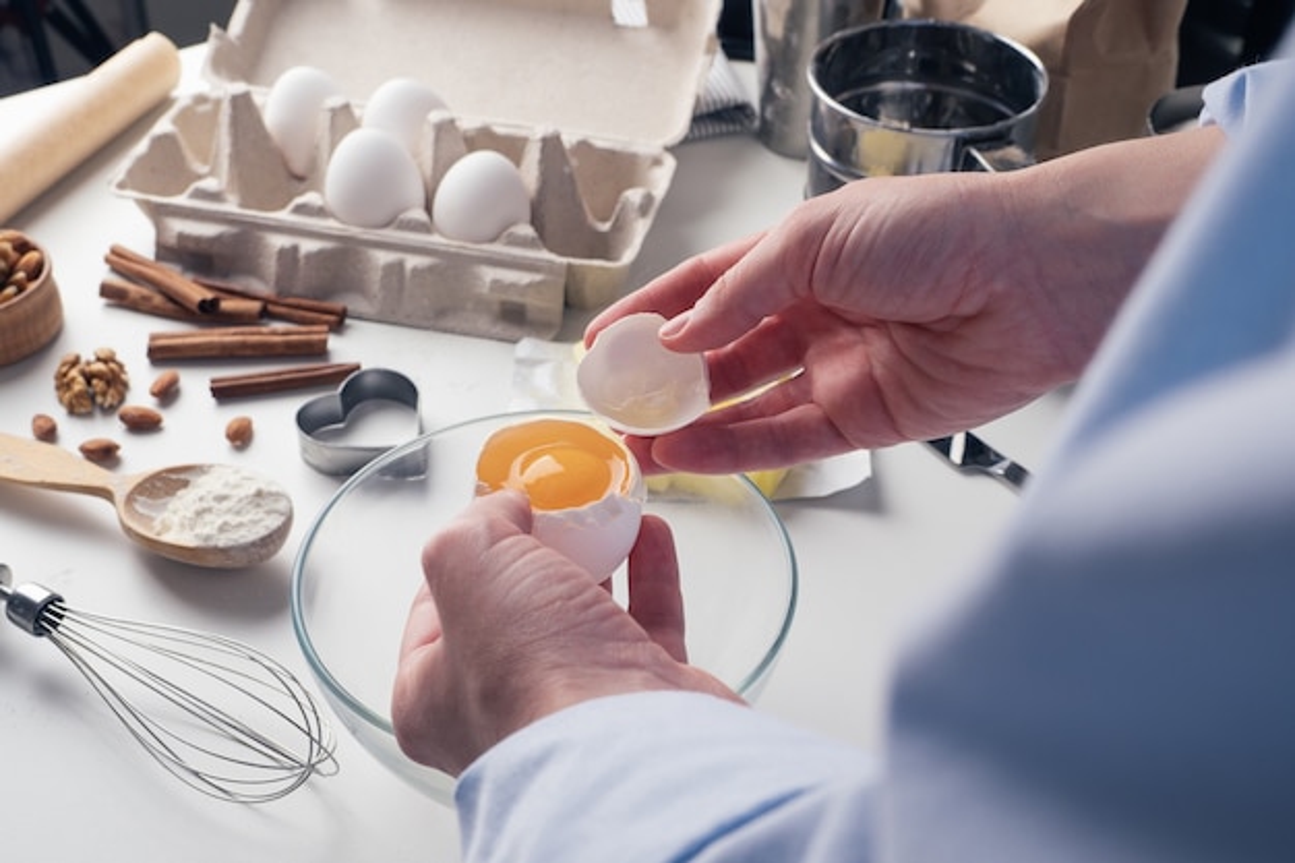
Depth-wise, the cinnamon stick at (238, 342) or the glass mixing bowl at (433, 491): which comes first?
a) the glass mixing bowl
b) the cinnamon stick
a
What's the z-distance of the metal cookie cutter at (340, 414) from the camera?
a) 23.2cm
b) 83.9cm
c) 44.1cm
b
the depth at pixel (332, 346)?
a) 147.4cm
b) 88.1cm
b
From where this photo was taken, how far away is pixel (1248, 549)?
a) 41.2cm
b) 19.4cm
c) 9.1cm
a
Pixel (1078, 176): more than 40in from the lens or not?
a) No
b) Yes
a
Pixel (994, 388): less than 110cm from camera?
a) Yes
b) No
a
